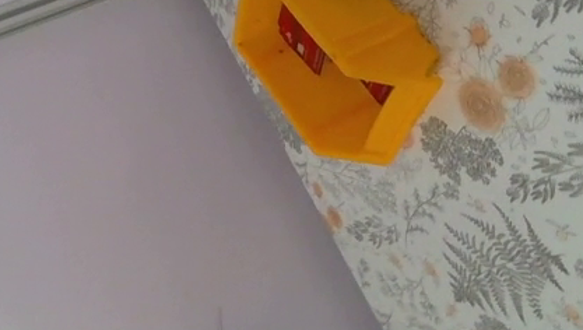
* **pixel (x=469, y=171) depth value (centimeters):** 49.3
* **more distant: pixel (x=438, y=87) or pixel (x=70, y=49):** pixel (x=70, y=49)
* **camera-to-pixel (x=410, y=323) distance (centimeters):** 69.1
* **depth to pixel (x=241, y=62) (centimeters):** 77.1
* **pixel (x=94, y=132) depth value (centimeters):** 73.8
